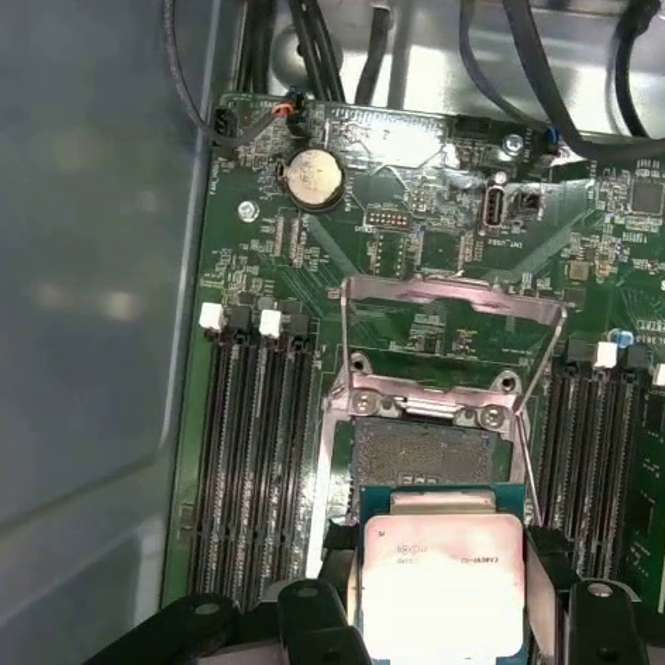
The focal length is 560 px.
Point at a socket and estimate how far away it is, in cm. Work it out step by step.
Location: (427, 445)
Opposite edges: (349, 467), (508, 471)
Apparent size = √((508 − 349)² + (471 − 467)²) = 159 px
True size ≈ 5.8 cm
Distance = focal length × true size ÷ apparent size = 560 × 5.8 ÷ 159 = 20.4 cm
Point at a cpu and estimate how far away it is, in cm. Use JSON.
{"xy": [440, 588], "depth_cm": 14.7}
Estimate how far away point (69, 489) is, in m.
0.145
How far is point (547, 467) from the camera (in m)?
0.205
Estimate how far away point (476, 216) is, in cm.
20.7
